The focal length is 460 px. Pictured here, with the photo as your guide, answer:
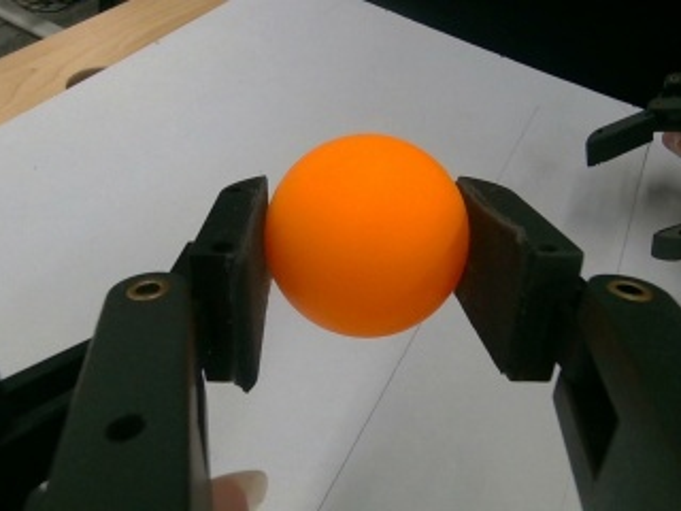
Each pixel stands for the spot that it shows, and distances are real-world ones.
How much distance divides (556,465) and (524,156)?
228 millimetres

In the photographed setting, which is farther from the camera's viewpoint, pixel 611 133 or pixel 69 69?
pixel 69 69

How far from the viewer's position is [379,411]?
0.723 feet

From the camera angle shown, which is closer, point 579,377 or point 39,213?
point 579,377

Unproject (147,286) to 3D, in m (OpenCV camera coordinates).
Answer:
(-0.032, 0.005, 0.077)

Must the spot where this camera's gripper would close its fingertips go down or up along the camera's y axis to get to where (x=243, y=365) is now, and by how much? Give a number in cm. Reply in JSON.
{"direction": "down", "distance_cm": 2.5}

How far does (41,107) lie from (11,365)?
200 millimetres

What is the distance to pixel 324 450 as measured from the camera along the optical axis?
206mm

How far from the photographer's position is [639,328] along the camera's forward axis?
68 millimetres

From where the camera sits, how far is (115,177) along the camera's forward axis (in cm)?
28.8

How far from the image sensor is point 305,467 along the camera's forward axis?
200 mm

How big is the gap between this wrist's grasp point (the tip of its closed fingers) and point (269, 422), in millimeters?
135

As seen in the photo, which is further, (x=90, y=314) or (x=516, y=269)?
(x=90, y=314)

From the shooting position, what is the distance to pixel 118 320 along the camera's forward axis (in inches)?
2.65

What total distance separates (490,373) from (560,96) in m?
0.296

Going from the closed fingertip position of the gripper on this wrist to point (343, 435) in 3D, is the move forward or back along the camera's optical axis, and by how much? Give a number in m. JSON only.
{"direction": "forward", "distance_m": 0.103}

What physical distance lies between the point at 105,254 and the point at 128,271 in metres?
0.018

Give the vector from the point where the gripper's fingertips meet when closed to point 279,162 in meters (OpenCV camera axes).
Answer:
(-0.044, -0.059, 0.208)

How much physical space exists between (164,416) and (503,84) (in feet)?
1.437

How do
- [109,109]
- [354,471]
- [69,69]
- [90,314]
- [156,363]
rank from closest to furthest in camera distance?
[156,363] < [354,471] < [90,314] < [109,109] < [69,69]

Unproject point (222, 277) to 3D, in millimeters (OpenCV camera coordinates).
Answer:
(-20, 4, 78)

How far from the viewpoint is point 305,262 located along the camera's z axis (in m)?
0.094

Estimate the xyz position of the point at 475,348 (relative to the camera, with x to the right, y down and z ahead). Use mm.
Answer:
(72, 50, 249)

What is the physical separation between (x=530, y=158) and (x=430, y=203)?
0.300m

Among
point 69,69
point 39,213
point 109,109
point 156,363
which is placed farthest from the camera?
point 69,69

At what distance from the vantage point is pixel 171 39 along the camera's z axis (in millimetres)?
394

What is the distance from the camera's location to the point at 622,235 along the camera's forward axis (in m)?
0.318
